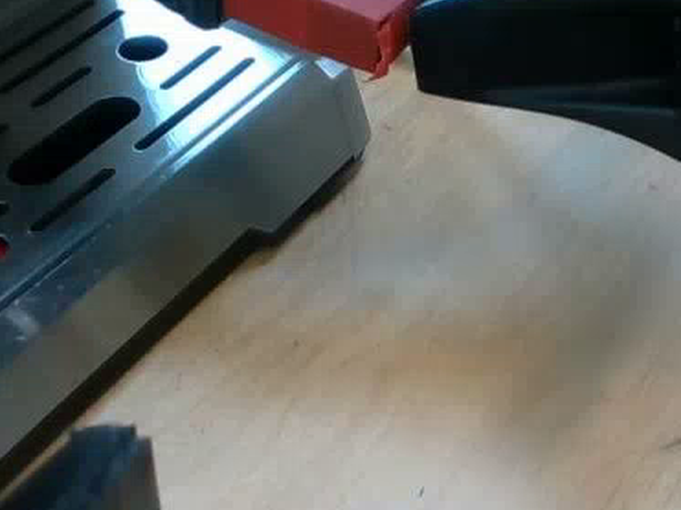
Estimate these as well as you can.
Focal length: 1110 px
* **estimated depth of the spot at x=215, y=96:** 409 mm
* **real distance the spot at x=591, y=15 to the spot at x=518, y=452:** 173 mm
* **the spot at x=413, y=371 → the spot at x=485, y=382 length:** 25 mm
* **point-to-point distance the spot at x=158, y=397–the spot at x=6, y=365:** 67 mm
* **the spot at x=413, y=371 or the spot at x=591, y=15 in front:** the spot at x=591, y=15
* **farther target (the spot at x=6, y=365, the spot at x=158, y=397):** the spot at x=158, y=397
* **the spot at x=485, y=382 camera range:** 382 mm
